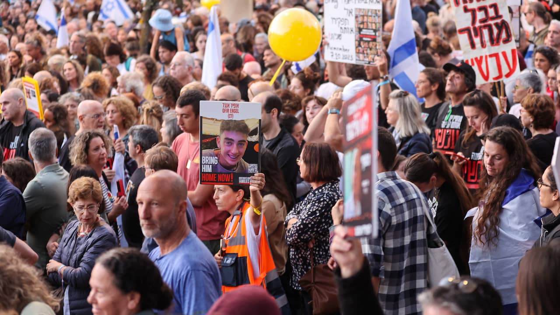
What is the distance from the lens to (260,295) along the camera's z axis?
5426 millimetres

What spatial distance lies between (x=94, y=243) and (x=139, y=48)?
19.0m

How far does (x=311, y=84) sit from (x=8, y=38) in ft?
60.9

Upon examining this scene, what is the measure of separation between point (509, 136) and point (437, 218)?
1.14 meters

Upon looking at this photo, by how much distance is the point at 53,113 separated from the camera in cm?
1694

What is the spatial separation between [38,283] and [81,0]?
41413 millimetres

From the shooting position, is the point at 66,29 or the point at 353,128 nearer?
the point at 353,128

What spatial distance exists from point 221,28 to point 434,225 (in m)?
22.1

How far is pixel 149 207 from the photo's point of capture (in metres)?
7.22

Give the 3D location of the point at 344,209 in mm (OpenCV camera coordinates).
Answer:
(262, 212, 5562)

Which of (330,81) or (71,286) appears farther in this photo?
(330,81)

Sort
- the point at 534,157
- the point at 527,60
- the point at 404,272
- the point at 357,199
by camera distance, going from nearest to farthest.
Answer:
the point at 357,199, the point at 404,272, the point at 534,157, the point at 527,60

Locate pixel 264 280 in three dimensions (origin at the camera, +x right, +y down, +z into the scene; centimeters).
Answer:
(-11, 89, 987)

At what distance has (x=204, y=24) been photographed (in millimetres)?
33062

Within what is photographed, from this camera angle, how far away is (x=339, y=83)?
730 inches

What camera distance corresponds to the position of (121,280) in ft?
20.2

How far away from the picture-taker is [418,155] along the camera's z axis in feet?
36.1

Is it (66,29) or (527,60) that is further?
(66,29)

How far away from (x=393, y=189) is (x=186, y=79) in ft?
38.5

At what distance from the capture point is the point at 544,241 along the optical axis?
874 cm

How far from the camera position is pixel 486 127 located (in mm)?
13766

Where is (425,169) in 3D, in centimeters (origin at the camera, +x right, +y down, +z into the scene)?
(115, 10, 1080)

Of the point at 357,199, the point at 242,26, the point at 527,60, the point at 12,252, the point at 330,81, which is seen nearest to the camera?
the point at 357,199
